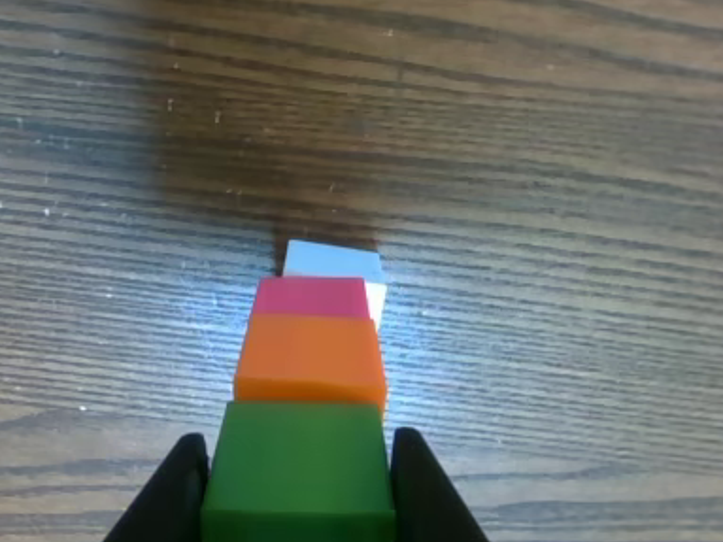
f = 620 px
If the gripper stays where it is, which is closer to its fingertips, the pink cube at (316, 299) or the orange cube at (312, 359)?
1: the orange cube 2: the pink cube
Answer: 1
The pink cube at (316, 299) is where the green cube at (301, 501) needs to go. Does it have to move closer to the camera or farther from the camera?
1: closer 2: farther
Answer: 2
Looking from the green cube at (301, 501) in the image, is the pink cube at (316, 299) up or down?
1: up 2: down
Answer: 1
